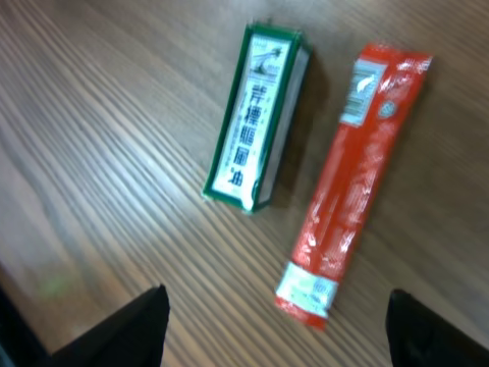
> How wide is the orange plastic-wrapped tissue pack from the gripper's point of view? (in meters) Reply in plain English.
It's about 0.029 m across.
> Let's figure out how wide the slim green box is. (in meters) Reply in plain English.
I'd estimate 0.035 m.
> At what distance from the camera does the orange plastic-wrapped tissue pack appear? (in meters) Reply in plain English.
Approximately 0.161 m.
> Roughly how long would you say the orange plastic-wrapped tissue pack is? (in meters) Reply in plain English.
close to 0.153 m
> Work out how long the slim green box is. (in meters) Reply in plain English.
That's around 0.092 m.
